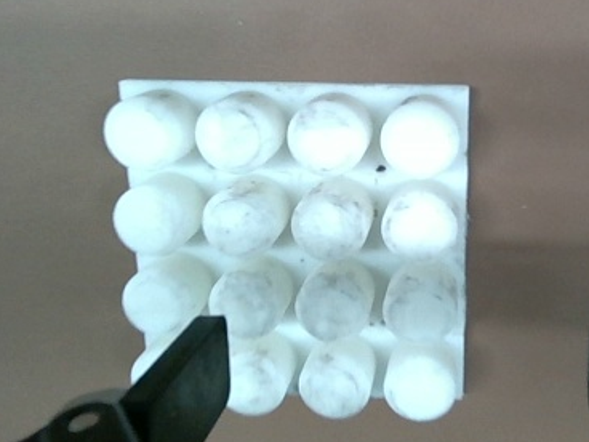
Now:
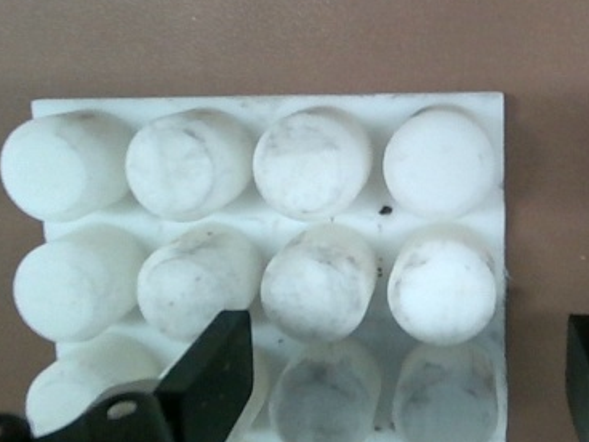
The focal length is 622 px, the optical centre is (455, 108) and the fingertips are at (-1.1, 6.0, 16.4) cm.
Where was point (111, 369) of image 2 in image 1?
[182, 276]
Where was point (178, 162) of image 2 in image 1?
[234, 133]
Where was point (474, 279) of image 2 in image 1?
[442, 220]
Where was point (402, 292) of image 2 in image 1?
[391, 227]
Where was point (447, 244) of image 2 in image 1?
[424, 194]
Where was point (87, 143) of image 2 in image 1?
[167, 116]
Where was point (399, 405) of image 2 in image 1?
[387, 305]
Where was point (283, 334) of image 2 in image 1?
[306, 254]
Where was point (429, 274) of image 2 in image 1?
[411, 215]
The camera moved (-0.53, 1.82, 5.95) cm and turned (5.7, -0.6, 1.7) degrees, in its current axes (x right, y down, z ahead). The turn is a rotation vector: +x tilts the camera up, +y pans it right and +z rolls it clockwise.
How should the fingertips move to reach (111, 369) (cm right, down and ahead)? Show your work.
Match in image 1: (182, 276)
Lens distortion: small
Corrected for the turn = (182, 276) rotated by (-5.7, 0.6, -1.7) degrees = (187, 352)
Parallax in x = 187 - 111 = 76 px
Pixels from centre = 187 - 455 = -268 px
Depth = (focal length * move right - pixels from centre * move ahead) / parallax = (622 * (-0.53) - (-268) * 5.95) / 76 = (-329.66 - (-1594.6)) / 76 = 1264.94 / 76 = 16.6 cm
Right of the camera: about -9.3 cm
Down from the camera: about 7.1 cm
Offset = (right, down, depth) - fingertips = (-9.3, 7.1, 16.6) - (-1.1, 6.0, 16.4) = (-8.2, 1.1, 0.2) cm
If I closed now, would that point be between the fingertips? no
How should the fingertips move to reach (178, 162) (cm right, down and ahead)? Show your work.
Match in image 1: (234, 133)
Lens distortion: small
Corrected for the turn = (234, 133) rotated by (-5.7, 0.6, -1.7) degrees = (241, 202)
Parallax in x = 241 - 178 = 63 px
Pixels from centre = 241 - 455 = -214 px
Depth = (focal length * move right - pixels from centre * move ahead) / parallax = (622 * (-0.53) - (-214) * 5.95) / 63 = (-329.66 - (-1273.3)) / 63 = 943.64 / 63 = 15.0 cm
Right of the camera = (x - centre x) * depth / focal length = (178 - 455) * 15.0 / 622 = -6.7 cm
Down from the camera = (y - centre y) * depth / focal length = (162 - 108) * 15.0 / 622 = 1.3 cm
Offset = (right, down, depth) - fingertips = (-6.7, 1.3, 15.0) - (-1.1, 6.0, 16.4) = (-5.6, -4.7, -1.4) cm
If I closed now, would that point be between the fingertips? no
